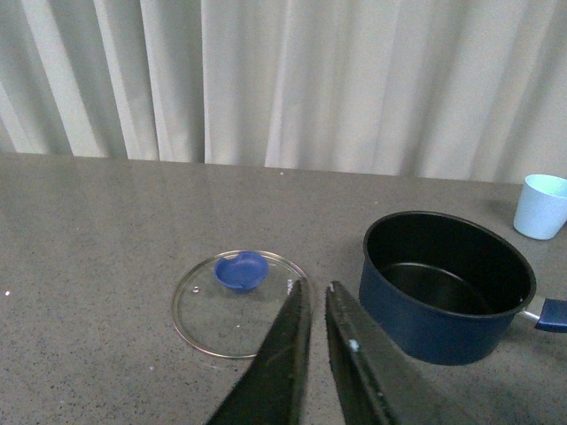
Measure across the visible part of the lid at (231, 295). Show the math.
True span ≈ 12.4 cm
Opposite edges: (197, 348), (262, 251)
Span in the image = √((262 - 197)² + (348 - 251)²) = 117 px
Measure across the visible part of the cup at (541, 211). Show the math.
True span ≈ 10.1 cm
Opposite edges: (536, 238), (550, 176)
Span in the image = √((550 - 536)² + (238 - 176)²) = 64 px
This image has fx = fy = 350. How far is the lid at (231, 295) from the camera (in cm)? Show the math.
Depth = focal length × true span / span in the image = 350 × 12.4 / 117 = 37.1 cm
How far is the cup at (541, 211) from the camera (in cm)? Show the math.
Depth = focal length × true span / span in the image = 350 × 10.1 / 64 = 55.2 cm
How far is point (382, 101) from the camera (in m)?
0.632
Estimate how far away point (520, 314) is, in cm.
32.3
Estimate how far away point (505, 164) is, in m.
0.709
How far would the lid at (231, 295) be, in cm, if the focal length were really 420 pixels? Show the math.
Depth = focal length × true span / span in the image = 420 × 12.4 / 117 = 44.5 cm
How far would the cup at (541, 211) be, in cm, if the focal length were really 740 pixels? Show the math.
Depth = focal length × true span / span in the image = 740 × 10.1 / 64 = 116.8 cm
